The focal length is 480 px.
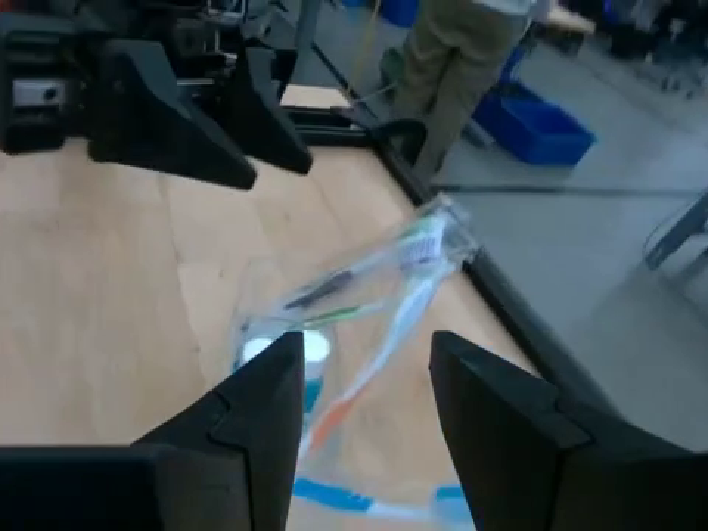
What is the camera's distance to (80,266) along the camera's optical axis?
38.1cm

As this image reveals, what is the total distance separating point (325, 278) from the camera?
12.42 inches

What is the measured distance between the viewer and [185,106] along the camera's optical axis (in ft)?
0.683

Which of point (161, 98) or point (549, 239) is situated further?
point (549, 239)

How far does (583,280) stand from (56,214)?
2.210 m

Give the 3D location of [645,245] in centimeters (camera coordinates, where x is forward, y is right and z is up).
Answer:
(262.8, 154.2, 10.6)

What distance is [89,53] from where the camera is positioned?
19.5cm

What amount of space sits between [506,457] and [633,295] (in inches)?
98.06

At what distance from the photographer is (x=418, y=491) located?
1.108 ft

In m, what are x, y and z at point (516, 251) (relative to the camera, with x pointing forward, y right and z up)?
(2.216, 0.734, 0.064)

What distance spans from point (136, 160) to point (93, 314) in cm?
18.5

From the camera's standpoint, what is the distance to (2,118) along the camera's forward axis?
18.1cm

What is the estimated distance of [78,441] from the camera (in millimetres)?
286

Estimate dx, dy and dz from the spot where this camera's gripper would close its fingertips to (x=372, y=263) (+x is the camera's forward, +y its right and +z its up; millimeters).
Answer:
(183, 8, 20)

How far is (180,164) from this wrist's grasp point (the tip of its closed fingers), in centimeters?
15.1

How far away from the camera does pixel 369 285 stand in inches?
11.50

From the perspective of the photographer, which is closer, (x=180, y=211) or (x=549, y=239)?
(x=180, y=211)

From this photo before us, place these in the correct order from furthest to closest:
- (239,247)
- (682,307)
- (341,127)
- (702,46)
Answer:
(702,46) > (682,307) > (341,127) > (239,247)

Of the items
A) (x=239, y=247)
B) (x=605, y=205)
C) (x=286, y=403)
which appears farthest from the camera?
(x=605, y=205)

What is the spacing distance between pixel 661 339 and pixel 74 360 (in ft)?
7.491

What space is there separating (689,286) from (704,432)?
96.6 cm

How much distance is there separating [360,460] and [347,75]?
2959 mm

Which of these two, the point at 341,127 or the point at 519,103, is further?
the point at 519,103

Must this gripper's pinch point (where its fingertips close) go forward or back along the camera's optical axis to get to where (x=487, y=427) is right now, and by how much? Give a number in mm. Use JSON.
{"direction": "back", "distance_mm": 31}

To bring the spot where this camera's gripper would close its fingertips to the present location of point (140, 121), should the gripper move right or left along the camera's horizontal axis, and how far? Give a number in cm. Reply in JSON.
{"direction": "left", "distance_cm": 10.1}

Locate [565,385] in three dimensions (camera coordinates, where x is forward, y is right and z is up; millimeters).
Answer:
(434, 186, -107)

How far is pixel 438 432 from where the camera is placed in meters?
0.379
